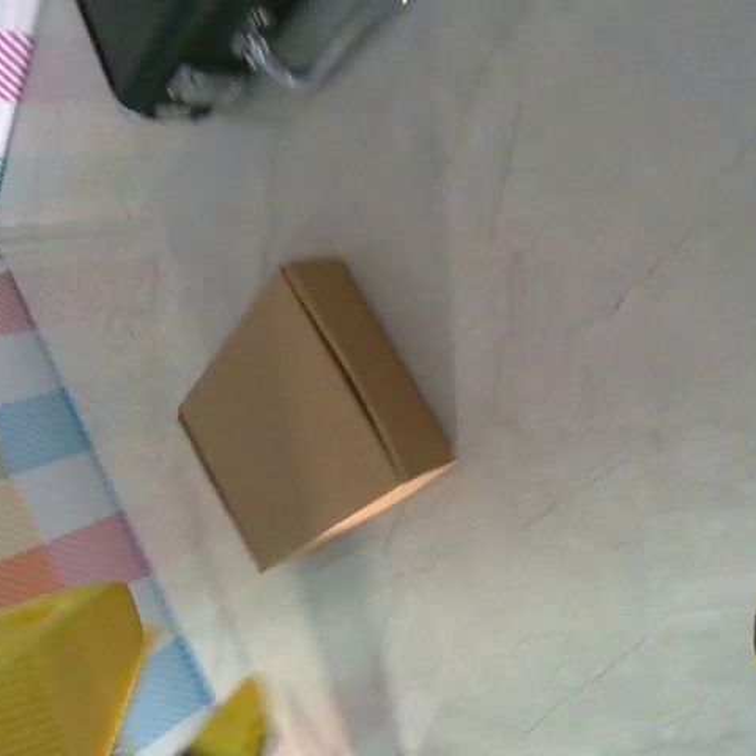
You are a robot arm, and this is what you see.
> to reach the box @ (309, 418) do the jaws go right?
A) No B) Yes
A
> How far into the scene is the box, counting from the camera?
A) 177 mm B) 365 mm C) 754 mm
B
